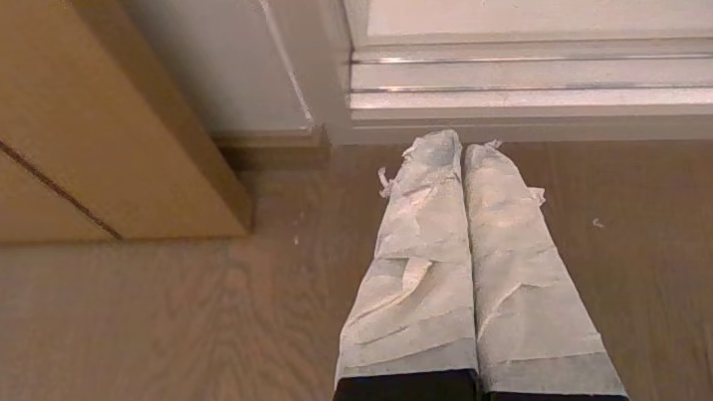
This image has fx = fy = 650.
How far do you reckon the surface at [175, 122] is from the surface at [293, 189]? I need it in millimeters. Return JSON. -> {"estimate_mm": 271}
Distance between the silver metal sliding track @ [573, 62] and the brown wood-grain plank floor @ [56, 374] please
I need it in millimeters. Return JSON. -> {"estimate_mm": 709}
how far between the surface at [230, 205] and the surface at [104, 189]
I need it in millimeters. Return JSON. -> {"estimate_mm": 128}
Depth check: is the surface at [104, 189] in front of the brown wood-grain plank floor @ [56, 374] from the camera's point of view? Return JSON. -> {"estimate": true}
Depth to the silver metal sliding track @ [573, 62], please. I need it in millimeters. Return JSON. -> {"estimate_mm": 768}
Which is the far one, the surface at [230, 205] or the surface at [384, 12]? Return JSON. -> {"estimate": "surface at [384, 12]"}
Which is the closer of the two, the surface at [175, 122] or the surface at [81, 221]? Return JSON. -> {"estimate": "surface at [175, 122]"}
